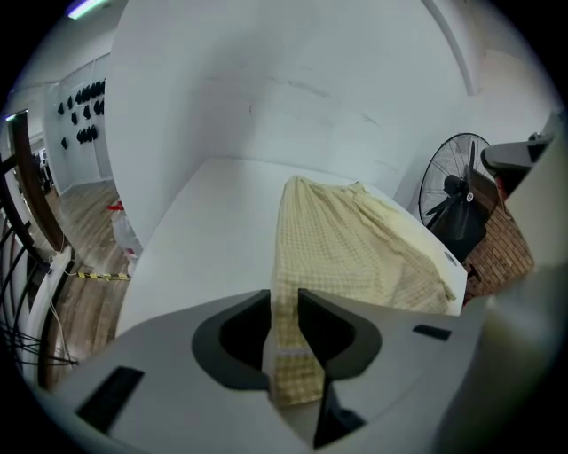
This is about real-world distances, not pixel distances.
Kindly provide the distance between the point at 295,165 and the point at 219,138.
10.7 inches.
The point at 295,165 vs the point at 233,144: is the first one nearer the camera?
No.
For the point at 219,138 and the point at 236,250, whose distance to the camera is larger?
The point at 219,138.
